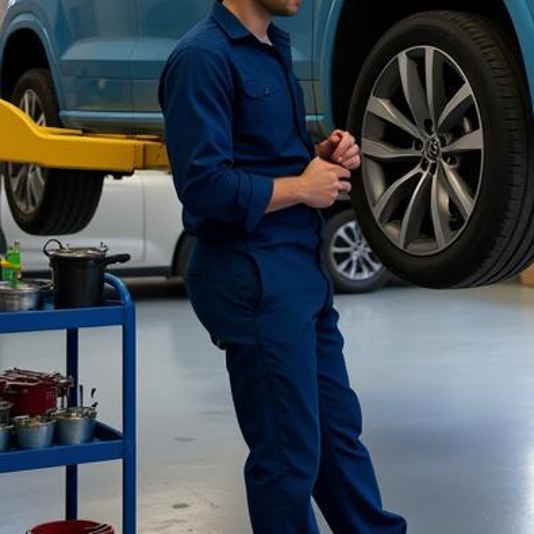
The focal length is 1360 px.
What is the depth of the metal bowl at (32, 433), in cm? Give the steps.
Edges: (14, 433), (54, 433)
True size ≈ 9.2 cm
Size in pixels = 54 − 14 = 40 px
Depth = focal length × true size ÷ size in pixels = 1360 × 9.2 ÷ 40 = 312.8 cm
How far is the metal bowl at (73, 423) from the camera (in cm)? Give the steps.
Edges: (55, 424), (95, 424)
True size ≈ 9.4 cm
Size in pixels = 95 − 55 = 40 px
Depth = focal length × true size ÷ size in pixels = 1360 × 9.4 ÷ 40 = 319.6 cm
